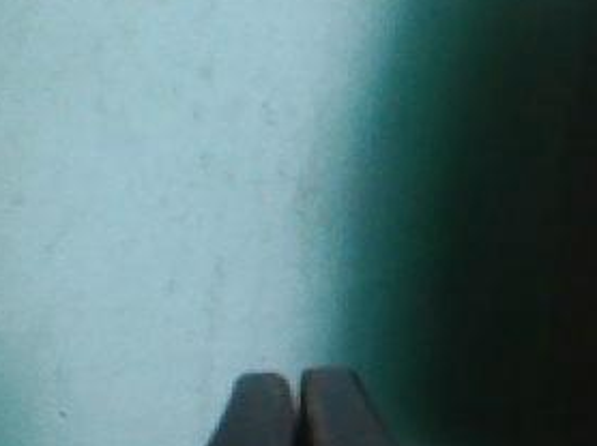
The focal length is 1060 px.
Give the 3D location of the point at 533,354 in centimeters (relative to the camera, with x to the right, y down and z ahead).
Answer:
(6.0, 3.4, 27.5)

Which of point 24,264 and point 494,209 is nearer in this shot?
point 24,264

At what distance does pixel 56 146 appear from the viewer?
0.754 ft

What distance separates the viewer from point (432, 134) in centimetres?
27.0

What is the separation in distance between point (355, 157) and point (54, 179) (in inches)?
2.91

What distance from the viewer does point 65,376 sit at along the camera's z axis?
225 millimetres

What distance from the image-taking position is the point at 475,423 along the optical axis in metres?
0.265

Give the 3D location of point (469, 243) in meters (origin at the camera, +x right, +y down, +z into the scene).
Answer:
(0.043, 0.005, 0.271)

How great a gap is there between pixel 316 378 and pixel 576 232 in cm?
18.5

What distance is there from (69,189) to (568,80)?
5.55 inches

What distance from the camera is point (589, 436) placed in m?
0.279

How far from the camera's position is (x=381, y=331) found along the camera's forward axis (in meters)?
0.258

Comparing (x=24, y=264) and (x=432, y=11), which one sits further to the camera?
(x=432, y=11)

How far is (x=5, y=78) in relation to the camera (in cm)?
22.7

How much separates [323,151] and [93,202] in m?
0.058

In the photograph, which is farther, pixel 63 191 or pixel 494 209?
pixel 494 209

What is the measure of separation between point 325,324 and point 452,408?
3.9cm

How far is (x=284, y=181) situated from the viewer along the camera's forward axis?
25.2 cm

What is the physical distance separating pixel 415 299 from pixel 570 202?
0.181ft

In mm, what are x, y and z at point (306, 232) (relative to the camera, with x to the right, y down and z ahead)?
(2, 2, 253)

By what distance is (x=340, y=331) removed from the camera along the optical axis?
25.3 cm
